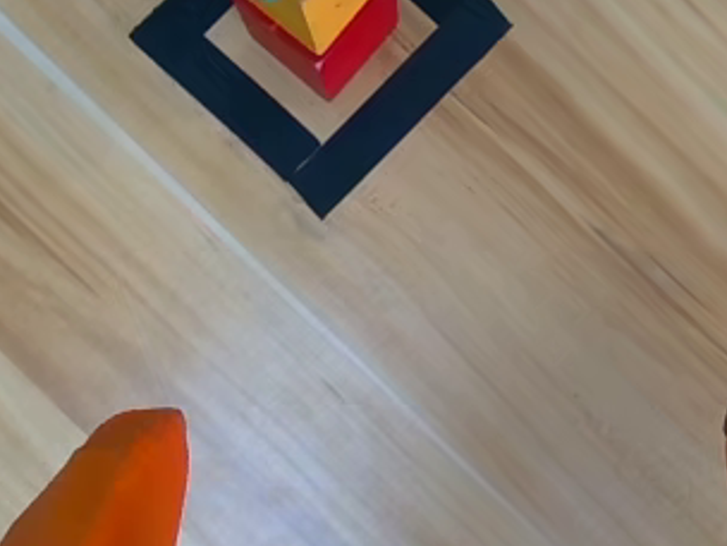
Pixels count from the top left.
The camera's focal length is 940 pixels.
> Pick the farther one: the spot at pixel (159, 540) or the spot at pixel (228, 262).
the spot at pixel (228, 262)
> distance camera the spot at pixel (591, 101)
~0.355 m
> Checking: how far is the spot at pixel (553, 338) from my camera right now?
~0.345 m
